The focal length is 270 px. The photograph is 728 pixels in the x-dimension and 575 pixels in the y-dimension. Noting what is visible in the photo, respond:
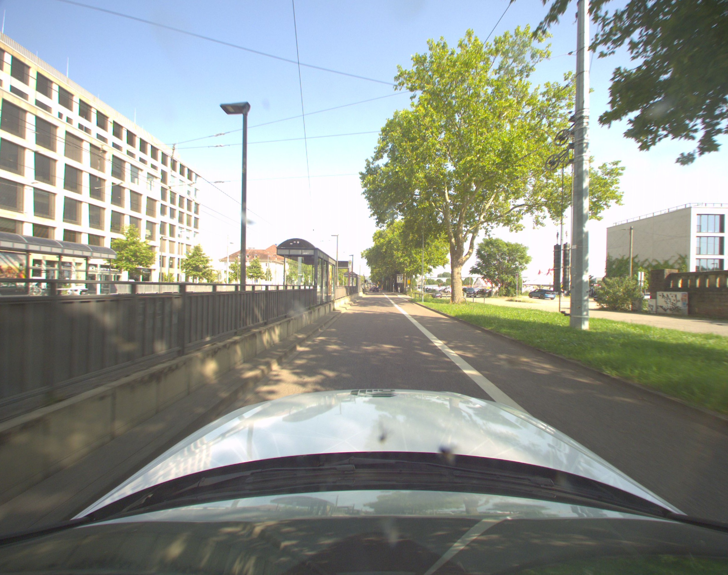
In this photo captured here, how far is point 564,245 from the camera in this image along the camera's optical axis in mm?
9593

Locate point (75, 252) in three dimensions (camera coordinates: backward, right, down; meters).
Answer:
(-14.22, -15.35, -1.73)

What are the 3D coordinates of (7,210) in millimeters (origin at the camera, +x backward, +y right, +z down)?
(-26720, -35442, -7326)

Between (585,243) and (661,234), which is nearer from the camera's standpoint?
(585,243)

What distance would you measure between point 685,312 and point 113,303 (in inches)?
1122

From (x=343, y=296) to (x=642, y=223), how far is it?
58183 mm

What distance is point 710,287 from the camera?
41.8 ft

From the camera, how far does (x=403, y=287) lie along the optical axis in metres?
60.8

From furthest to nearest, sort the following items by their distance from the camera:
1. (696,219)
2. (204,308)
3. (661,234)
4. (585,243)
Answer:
(661,234)
(696,219)
(585,243)
(204,308)

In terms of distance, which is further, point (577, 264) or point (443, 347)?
point (577, 264)

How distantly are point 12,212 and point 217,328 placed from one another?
40213mm

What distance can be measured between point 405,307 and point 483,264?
28.2 meters

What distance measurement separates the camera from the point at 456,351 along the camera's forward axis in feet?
20.3

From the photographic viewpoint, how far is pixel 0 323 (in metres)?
9.07

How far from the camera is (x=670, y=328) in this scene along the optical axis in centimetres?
835

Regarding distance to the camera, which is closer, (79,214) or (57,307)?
(57,307)

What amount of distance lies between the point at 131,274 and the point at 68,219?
28.3ft

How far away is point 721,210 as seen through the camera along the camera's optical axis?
4069cm

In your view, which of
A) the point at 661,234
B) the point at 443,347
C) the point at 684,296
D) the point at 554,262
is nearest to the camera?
the point at 443,347

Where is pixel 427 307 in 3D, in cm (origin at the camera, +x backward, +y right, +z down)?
(-1856, 396, 146)

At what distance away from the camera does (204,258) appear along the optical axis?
1765 inches

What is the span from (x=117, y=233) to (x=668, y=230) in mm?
83383

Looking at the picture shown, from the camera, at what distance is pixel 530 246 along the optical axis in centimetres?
4054
